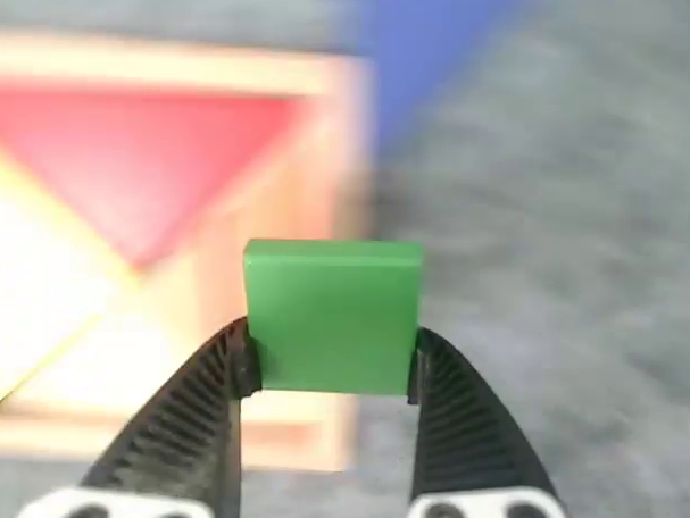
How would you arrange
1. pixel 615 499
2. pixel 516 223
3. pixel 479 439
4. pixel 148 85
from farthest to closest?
pixel 615 499, pixel 516 223, pixel 148 85, pixel 479 439

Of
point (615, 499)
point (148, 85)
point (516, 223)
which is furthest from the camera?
point (615, 499)

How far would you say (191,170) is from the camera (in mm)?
130

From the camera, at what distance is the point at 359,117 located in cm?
12.7

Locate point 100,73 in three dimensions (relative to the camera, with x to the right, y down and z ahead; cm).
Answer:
(-5.9, -4.5, 12.3)

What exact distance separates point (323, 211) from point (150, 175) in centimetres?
4.5

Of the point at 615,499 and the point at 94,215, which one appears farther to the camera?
the point at 615,499

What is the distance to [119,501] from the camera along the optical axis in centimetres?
7.3

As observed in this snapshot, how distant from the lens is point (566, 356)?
15.9 cm

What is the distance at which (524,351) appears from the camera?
0.520 ft

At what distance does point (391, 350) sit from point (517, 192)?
0.060 meters

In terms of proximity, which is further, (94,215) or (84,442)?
(84,442)

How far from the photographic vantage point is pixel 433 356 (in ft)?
0.364

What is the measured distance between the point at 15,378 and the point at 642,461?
19.5 centimetres

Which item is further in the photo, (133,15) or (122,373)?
(122,373)

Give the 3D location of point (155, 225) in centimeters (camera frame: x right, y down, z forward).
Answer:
(-5.0, -0.9, 13.5)

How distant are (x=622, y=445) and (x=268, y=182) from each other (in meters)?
0.139

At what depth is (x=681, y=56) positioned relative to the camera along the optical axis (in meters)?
0.134

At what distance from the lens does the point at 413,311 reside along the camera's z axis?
4.45 inches

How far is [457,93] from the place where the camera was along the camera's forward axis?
135 millimetres

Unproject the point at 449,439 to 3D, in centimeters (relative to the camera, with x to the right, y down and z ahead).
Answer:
(1.8, 3.1, 8.9)

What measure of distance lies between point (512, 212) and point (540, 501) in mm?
86

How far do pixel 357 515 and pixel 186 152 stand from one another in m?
0.129
